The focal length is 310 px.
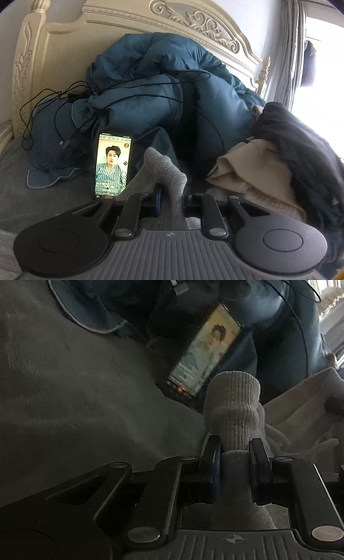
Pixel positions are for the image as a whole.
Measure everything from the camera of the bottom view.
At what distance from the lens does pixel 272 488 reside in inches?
3.95

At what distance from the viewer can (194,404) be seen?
47.3 centimetres

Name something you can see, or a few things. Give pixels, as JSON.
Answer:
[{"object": "grey garment", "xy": [317, 413]}]

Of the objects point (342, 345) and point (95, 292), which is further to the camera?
point (342, 345)

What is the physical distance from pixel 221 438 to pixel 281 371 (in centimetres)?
50.7

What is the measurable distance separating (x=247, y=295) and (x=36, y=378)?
0.33 m

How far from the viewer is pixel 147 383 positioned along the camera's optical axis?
14.91 inches

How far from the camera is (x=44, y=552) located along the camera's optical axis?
0.207 ft

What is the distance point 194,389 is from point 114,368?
166 millimetres

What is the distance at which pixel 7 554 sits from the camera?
61mm

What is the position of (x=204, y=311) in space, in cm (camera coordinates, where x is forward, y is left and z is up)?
(42.2, -4.4, 15.3)

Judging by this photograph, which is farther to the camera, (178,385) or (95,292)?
(178,385)

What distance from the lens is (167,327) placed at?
0.47 metres

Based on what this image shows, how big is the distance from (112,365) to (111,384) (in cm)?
3.6

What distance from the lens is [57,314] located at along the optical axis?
0.915 ft

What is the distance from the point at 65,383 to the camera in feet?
0.73

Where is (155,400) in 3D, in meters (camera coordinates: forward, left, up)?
(0.364, 0.020, 0.022)

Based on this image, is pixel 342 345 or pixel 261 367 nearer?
pixel 261 367
